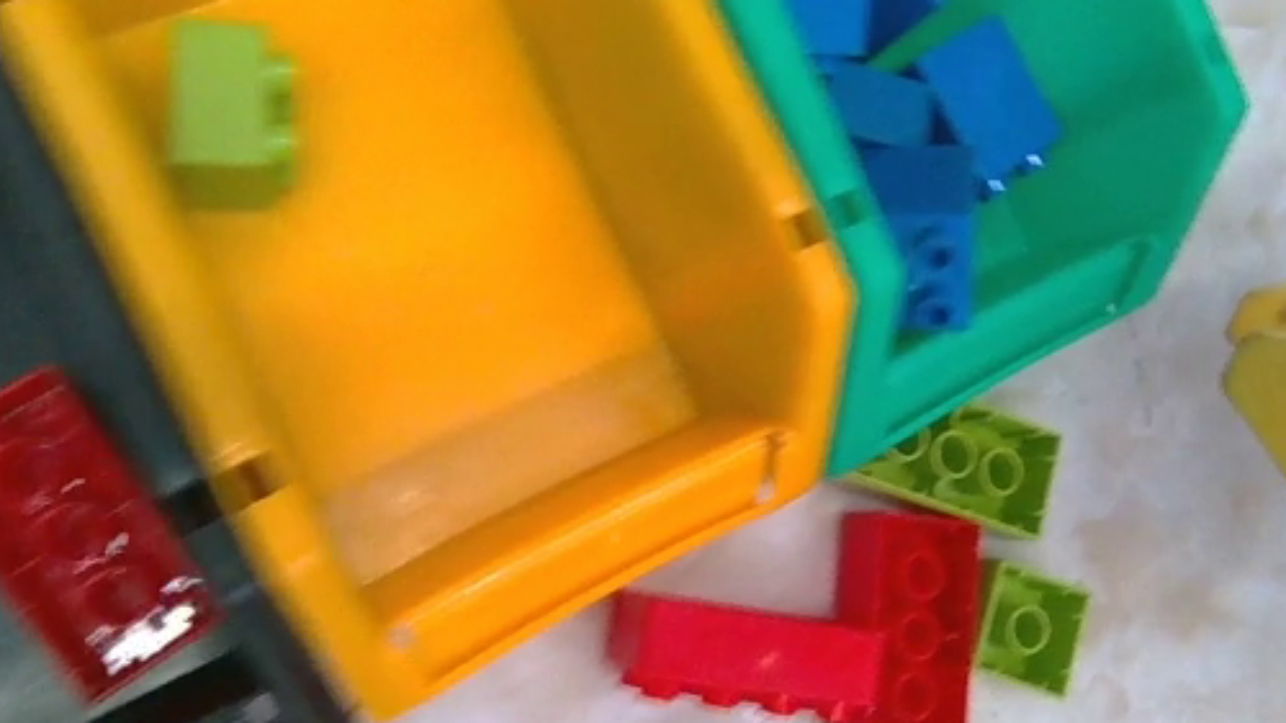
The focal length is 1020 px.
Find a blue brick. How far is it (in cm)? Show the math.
Location: (996, 109)
Opposite edges: (950, 42), (1024, 169)
Span in pixels = √((1024 - 950)² + (169 - 42)²) = 147 px
True span ≈ 3.9 cm
Depth = focal length · true span / span in pixels = 1020 · 3.9 / 147 = 27.1 cm
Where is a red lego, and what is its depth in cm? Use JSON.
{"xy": [24, 482], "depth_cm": 20.4}
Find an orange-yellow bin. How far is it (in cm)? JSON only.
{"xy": [520, 353], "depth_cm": 25.8}
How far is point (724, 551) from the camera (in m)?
0.28
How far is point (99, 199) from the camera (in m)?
0.16
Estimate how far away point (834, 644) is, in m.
0.25
